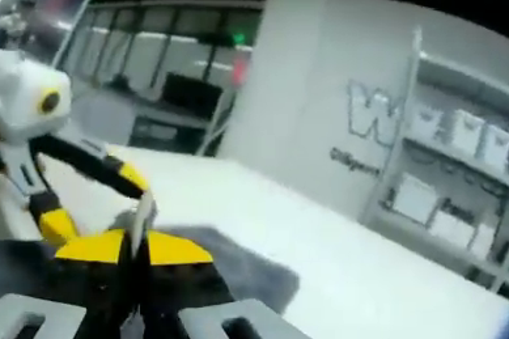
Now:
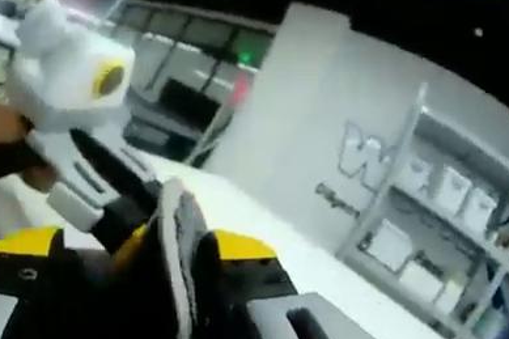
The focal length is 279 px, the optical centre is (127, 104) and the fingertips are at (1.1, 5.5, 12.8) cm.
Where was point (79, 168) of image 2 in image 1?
[23, 168]
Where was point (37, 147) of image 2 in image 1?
[0, 154]
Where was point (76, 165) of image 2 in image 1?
[22, 166]
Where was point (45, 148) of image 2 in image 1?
[5, 155]
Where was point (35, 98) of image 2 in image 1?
[2, 121]
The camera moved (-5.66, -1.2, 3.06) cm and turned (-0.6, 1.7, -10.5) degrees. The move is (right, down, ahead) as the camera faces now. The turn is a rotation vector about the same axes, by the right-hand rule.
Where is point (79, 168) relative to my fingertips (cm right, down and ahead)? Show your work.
In image 1: (23, 168)
Lens distortion: too large to triangulate
Estimated depth ≈ 18.1 cm
Right of the camera ≈ -3.2 cm
Down from the camera ≈ 4.3 cm
Offset = (right, down, depth) - fingertips = (-3.2, 4.3, 18.1) - (1.1, 5.5, 12.8) = (-4.3, -1.2, 5.3) cm
Would the fingertips close on that exact spot? no
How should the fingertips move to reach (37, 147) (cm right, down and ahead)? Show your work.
In image 1: (0, 154)
Lens distortion: too large to triangulate
Estimated depth ≈ 18.2 cm
Right of the camera ≈ -6.2 cm
Down from the camera ≈ 2.9 cm
Offset = (right, down, depth) - fingertips = (-6.2, 2.9, 18.2) - (1.1, 5.5, 12.8) = (-7.3, -2.6, 5.4) cm
Would the fingertips close on that exact spot? no
